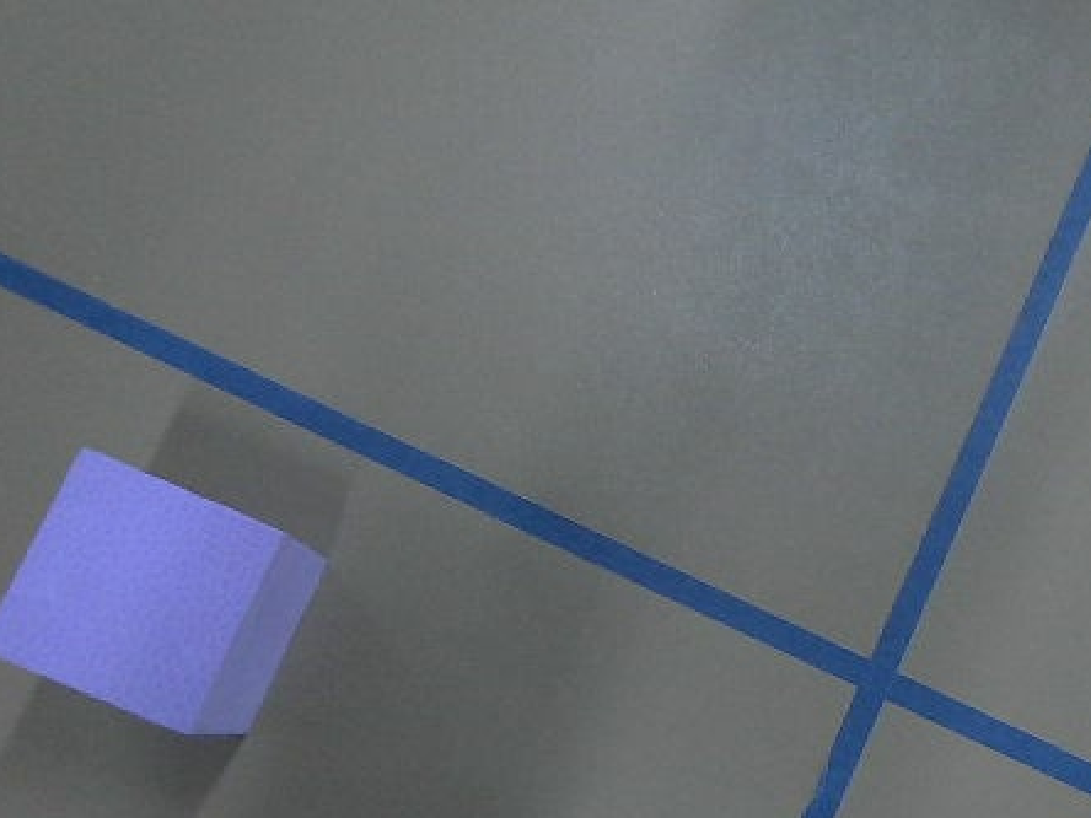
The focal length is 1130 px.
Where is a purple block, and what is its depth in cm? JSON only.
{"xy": [156, 600], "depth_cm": 30.8}
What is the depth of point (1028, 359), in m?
0.403
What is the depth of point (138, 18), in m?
0.391
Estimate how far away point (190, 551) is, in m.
0.310
